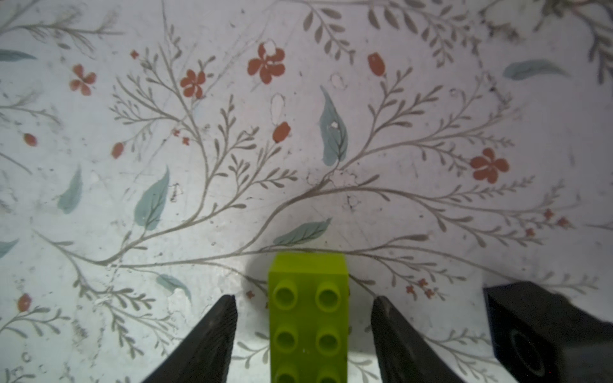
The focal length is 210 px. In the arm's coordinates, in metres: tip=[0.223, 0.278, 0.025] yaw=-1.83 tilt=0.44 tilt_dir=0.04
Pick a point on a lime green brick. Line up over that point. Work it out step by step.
Lime green brick: at (307, 278)
Where the gripper would land: (305, 309)
Error right in the image ≈ 0.002 m
Error up in the image ≈ 0.018 m
Image right, in the arm's axes = (cos(yaw), sin(yaw)) = (cos(-1.83), sin(-1.83)) = (-0.256, -0.967)
Image up, in the arm's axes = (-sin(yaw), cos(yaw)) = (0.967, -0.256)
Move = error right * image right + error up * image up = 0.002 * (-0.256, -0.967) + 0.018 * (0.967, -0.256) = (0.017, -0.007) m
Goal = tip + move = (0.223, 0.278) + (0.017, -0.007) = (0.240, 0.271) m
Length of the move = sqrt(0.017^2 + (-0.007)^2) = 0.018 m
Lined up before the move (within 0.02 m)? 0.018 < 0.02, so yes
